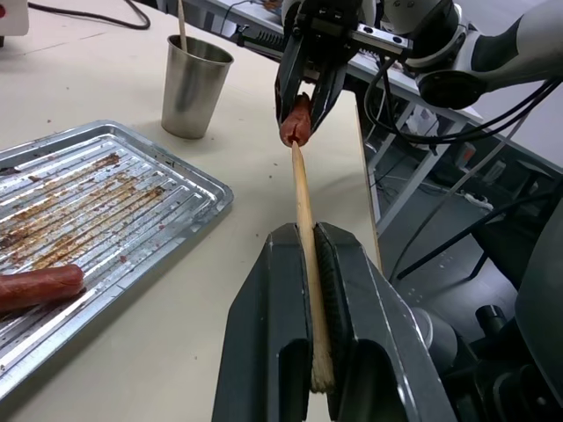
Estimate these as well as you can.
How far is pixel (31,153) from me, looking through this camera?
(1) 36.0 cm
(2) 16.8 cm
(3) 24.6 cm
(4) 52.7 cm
3
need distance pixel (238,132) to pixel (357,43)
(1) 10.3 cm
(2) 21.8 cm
2
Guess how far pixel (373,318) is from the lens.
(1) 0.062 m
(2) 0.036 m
1
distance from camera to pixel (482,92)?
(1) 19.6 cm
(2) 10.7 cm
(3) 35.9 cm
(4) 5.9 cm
3
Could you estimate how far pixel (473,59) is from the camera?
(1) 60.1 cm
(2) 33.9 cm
2
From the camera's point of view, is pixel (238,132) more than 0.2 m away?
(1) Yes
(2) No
1
